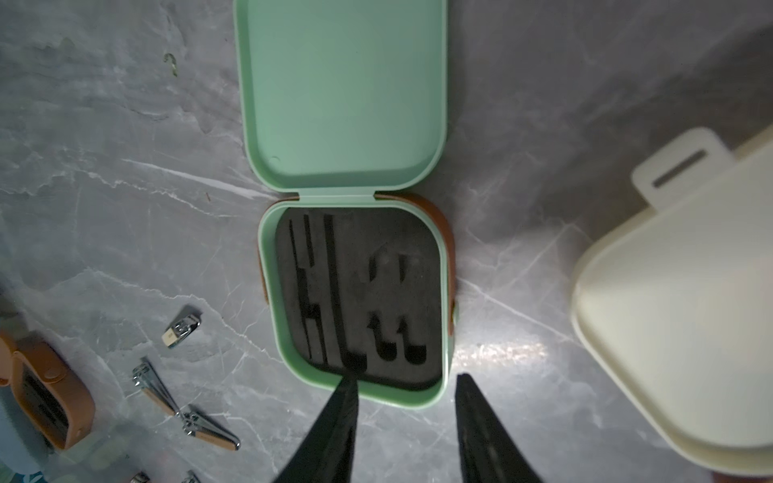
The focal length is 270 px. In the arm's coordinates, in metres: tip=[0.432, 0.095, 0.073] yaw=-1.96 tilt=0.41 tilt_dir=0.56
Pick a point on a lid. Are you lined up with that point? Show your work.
Lid: at (342, 64)
Spot straight below the gripper: (425, 321)
Gap right in the image: about -0.049 m
Gap up in the image: about 0.118 m
Image right, in the arm's axes = (cos(yaw), sin(yaw)) = (cos(-1.96), sin(-1.96)) = (-0.379, -0.925)
Image up, in the arm's axes = (-sin(yaw), cos(yaw)) = (0.925, -0.379)
Move = gap right * image right + gap up * image up = -0.049 * (-0.379, -0.925) + 0.118 * (0.925, -0.379) = (0.128, 0.001) m
Target = tip + move = (0.432, 0.095) + (0.128, 0.001) = (0.560, 0.096) m
Distance to move = sqrt(0.128^2 + 0.001^2) = 0.128 m
Lined up (within 0.02 m)? 0.128 >= 0.02, so no
